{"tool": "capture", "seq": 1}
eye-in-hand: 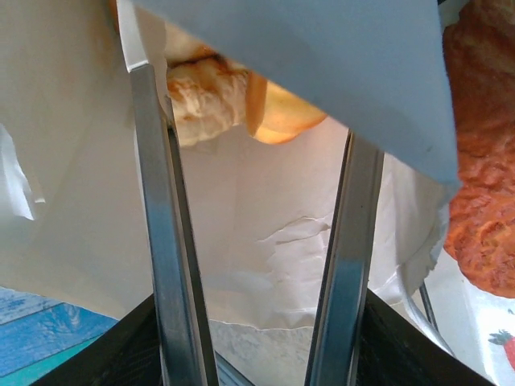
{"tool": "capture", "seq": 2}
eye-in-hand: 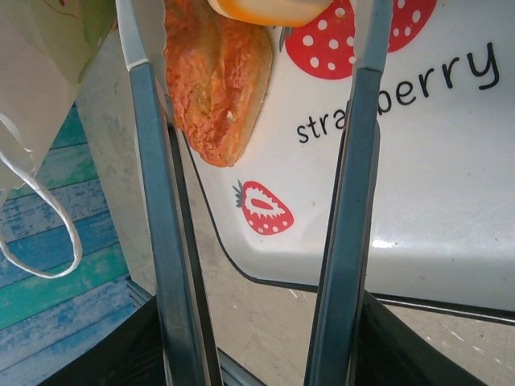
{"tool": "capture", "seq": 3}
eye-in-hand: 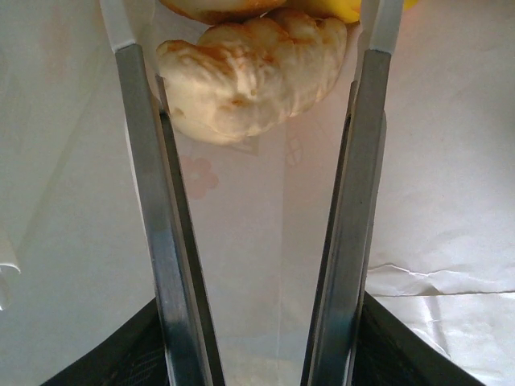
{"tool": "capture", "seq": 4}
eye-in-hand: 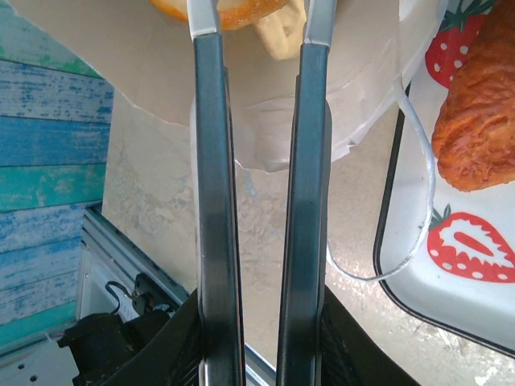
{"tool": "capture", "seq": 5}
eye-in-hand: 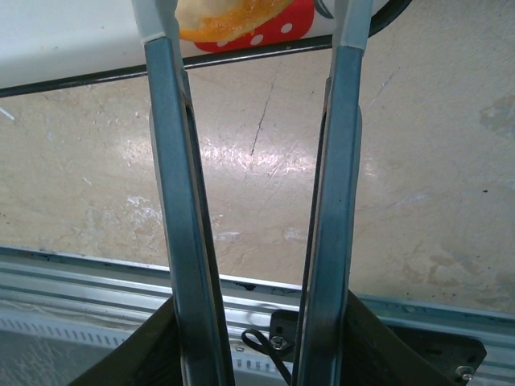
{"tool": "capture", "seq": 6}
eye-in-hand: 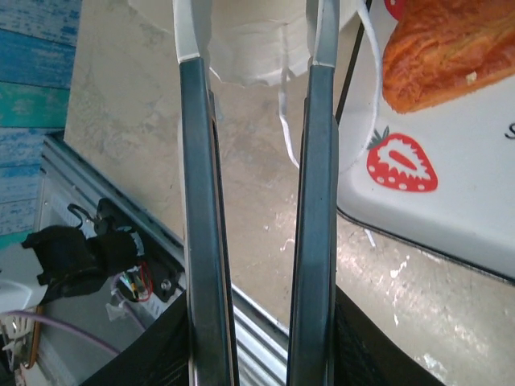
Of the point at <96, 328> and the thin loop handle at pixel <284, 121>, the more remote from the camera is the point at <96, 328>.
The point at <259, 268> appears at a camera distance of 36.7 cm.
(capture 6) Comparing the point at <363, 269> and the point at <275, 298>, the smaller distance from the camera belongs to the point at <363, 269>.
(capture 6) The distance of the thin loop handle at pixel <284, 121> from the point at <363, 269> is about 16.5 cm.
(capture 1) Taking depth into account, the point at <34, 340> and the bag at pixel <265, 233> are 50.4 cm apart.
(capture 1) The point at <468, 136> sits 13.8 cm from the camera.
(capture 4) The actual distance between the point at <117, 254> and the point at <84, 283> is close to 17.7 cm.
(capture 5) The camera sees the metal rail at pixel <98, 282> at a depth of 33.4 cm.
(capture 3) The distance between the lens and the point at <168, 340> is 7.3 cm.
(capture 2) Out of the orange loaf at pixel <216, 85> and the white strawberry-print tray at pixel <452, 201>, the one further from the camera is the orange loaf.
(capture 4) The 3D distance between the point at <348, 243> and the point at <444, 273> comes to 7.8 cm.
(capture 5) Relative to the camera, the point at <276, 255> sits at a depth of 27.4 cm.
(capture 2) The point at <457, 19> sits 12.2 cm from the camera.
